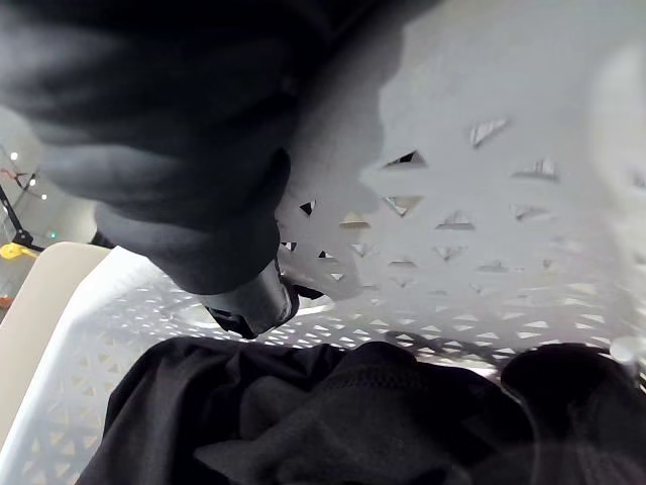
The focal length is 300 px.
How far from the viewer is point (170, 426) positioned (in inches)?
5.28

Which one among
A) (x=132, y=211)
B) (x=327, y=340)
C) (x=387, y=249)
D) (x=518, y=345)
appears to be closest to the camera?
(x=132, y=211)

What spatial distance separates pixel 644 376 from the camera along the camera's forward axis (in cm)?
8.7

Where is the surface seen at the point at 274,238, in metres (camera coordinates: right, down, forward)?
(-0.009, -0.003, 0.072)

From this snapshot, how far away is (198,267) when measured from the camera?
0.215 feet

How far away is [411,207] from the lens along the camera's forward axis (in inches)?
2.63

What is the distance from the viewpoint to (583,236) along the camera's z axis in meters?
0.062

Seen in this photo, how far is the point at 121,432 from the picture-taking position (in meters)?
0.144

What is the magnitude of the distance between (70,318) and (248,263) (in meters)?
0.182

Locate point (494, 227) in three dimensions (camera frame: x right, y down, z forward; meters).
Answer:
(0.038, -0.006, 0.066)

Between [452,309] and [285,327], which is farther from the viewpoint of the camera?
[285,327]

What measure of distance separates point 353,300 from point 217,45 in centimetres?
8.7

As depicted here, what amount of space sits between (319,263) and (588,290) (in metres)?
0.069

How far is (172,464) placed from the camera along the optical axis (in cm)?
12.5

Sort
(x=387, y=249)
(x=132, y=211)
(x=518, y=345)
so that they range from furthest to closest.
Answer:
(x=518, y=345), (x=387, y=249), (x=132, y=211)

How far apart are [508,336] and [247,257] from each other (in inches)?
3.57

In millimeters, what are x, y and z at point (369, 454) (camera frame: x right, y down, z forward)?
(16, 59, 90)

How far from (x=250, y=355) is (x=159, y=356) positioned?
0.184ft

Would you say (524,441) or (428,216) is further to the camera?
(524,441)

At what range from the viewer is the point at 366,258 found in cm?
8.6

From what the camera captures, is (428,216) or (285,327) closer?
(428,216)

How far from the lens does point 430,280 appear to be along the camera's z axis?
87mm

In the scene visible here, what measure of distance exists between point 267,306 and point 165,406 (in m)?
0.091
